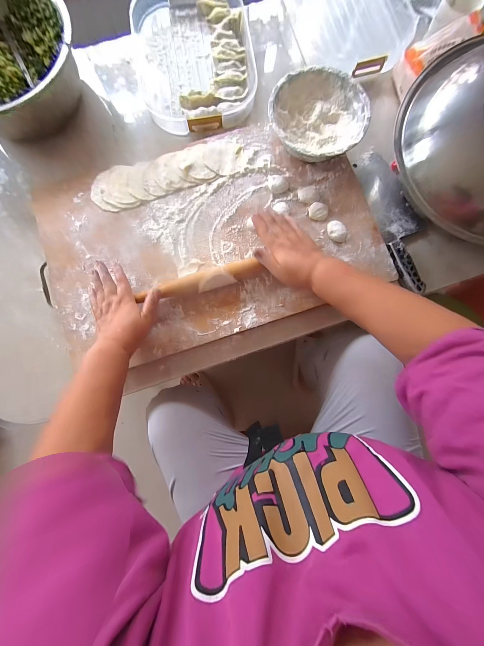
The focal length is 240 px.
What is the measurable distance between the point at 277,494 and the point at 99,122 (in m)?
0.677

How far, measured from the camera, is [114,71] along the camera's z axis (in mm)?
464

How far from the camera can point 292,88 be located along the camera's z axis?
1.332 feet

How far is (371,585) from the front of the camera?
0.476 ft

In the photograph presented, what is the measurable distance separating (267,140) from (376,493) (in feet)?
1.758

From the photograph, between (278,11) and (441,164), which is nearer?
(441,164)

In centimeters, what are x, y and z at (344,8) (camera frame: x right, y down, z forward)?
(21.4, -65.7, 49.4)

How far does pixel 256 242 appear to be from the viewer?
0.412m

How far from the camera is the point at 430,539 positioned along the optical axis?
0.147m

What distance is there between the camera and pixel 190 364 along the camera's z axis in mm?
416

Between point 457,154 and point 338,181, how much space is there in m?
0.160

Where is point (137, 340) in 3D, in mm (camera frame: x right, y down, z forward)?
(-147, 24, 335)

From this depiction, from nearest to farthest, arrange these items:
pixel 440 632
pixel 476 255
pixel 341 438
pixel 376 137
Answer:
pixel 440 632, pixel 341 438, pixel 476 255, pixel 376 137

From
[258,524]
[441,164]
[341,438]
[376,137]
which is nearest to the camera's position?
[258,524]

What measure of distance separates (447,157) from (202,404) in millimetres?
571

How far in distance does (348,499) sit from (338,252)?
355mm

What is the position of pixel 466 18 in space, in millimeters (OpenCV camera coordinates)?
(362, -492, 383)

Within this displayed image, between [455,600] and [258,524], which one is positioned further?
[258,524]

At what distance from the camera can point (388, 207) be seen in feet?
1.454

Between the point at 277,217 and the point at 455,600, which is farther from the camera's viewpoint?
the point at 277,217

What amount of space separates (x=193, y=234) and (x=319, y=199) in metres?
0.232

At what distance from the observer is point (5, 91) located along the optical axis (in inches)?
16.79

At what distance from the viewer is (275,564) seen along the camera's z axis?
0.554ft
